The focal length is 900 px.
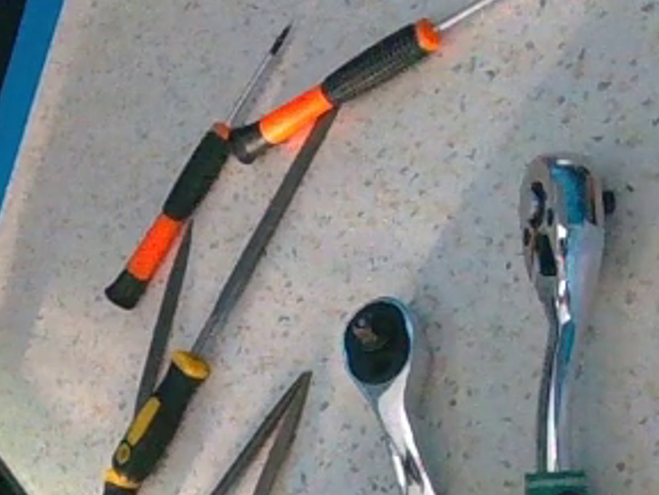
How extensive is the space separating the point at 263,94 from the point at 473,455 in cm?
18.5

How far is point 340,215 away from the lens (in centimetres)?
33.6

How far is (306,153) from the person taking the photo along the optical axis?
0.355 meters

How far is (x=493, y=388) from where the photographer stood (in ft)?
0.895

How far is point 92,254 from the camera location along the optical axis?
1.471 ft

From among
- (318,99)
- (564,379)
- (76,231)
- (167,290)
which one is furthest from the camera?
(76,231)

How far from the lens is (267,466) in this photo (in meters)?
0.325

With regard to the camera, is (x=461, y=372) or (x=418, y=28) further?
(x=418, y=28)

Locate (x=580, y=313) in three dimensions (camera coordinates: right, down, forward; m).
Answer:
(0.067, 0.018, 0.247)

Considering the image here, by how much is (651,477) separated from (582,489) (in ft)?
0.062

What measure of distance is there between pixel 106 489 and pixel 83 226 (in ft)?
0.490

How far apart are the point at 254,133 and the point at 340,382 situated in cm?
11.1

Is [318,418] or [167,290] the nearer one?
[318,418]

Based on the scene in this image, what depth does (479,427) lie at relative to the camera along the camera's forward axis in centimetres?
27.2

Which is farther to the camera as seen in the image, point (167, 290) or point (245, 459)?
point (167, 290)

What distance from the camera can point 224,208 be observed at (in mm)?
385

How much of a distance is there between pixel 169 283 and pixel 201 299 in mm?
25

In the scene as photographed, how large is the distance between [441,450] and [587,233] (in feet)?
0.266

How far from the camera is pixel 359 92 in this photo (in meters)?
0.340

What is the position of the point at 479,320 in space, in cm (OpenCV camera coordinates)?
(4.6, 2.3, 28.3)

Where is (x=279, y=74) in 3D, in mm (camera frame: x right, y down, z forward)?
(-21, -71, 382)

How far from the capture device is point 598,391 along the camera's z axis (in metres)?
0.251

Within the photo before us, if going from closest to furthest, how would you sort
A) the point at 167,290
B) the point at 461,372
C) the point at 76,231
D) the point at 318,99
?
the point at 461,372, the point at 318,99, the point at 167,290, the point at 76,231
